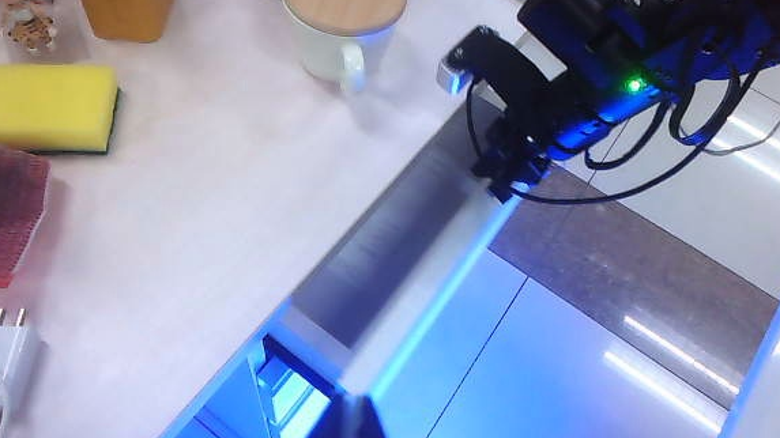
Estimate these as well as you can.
Question: Please estimate how far the lidded white mug at (339, 15) lies ahead of the gripper tips along its pointing axis. (Unit: inches)
Answer: ~16.8 in.

Question: pointing line of jaws within 2 in of the lidded white mug at (339, 15)
(yes/no)
Answer: No.

Question: how far is the white drawer at (414, 299) off the gripper centerline, left or right? (Unit: inches)
Answer: Right: 0.3 in.

Question: Distance the end effector must still advance to draw level with the white drawer at (414, 299)? (Unit: inches)
Answer: ~12.1 in.

